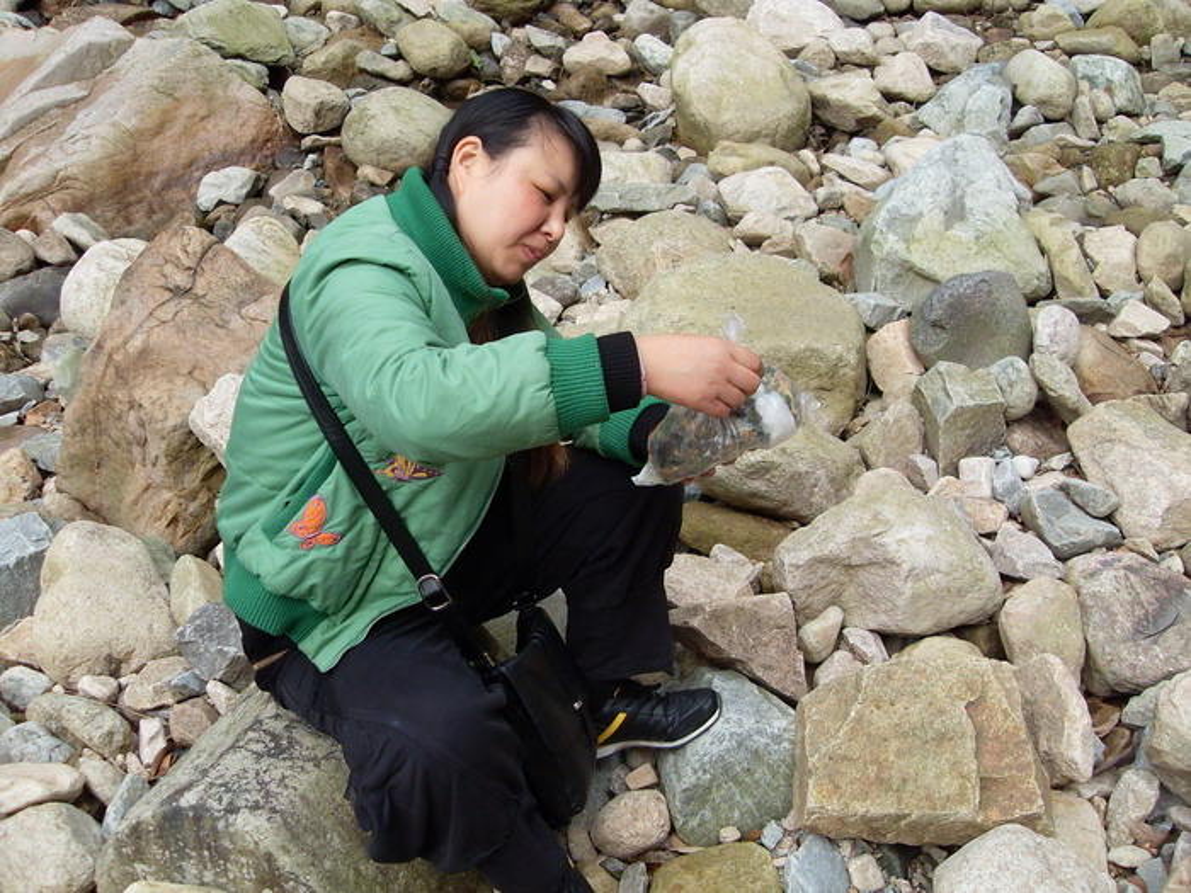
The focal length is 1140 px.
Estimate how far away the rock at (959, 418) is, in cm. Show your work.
Edge pixels: (953, 362), (953, 475)
Physical span ≈ 34.3 cm
Span in the image = 475 − 362 = 113 px
Depth = focal length × physical span / span in the image = 1140 × 34.3 / 113 = 346.0 cm
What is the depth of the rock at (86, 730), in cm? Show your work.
Edge pixels: (27, 706), (135, 742)
Physical span ≈ 26.4 cm
Span in the image = √((135 − 27)² + (742 − 706)²) = 114 px
Depth = focal length × physical span / span in the image = 1140 × 26.4 / 114 = 264.0 cm
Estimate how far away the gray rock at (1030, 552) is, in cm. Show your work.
Edge pixels: (992, 541), (1062, 576)
Physical span ≈ 20.4 cm
Span in the image = √((1062 − 992)² + (576 − 541)²) = 78 px
Depth = focal length × physical span / span in the image = 1140 × 20.4 / 78 = 298.2 cm
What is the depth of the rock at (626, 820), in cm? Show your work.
Edge pixels: (592, 827), (671, 827)
Physical span ≈ 16.7 cm
Span in the image = 671 − 592 = 79 px
Depth = focal length × physical span / span in the image = 1140 × 16.7 / 79 = 241.0 cm
